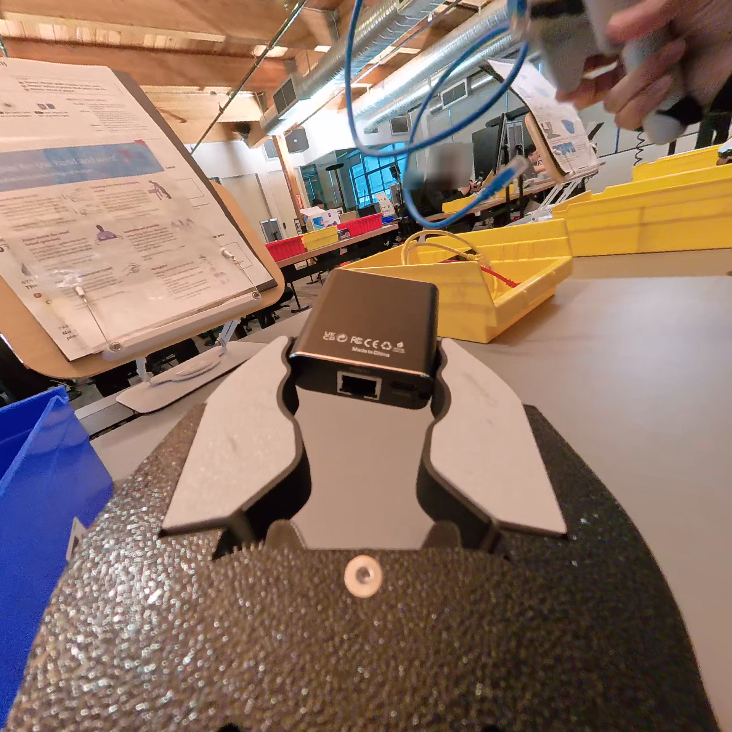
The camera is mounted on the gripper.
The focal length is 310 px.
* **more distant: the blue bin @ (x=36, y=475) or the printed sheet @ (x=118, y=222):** printed sheet
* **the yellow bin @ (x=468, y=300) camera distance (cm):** 35.6
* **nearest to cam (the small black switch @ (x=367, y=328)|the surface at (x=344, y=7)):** small black switch @ (x=367, y=328)
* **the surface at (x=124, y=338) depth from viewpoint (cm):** 36.8
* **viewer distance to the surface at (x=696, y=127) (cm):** 329.0
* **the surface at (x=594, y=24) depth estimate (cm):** 19.9
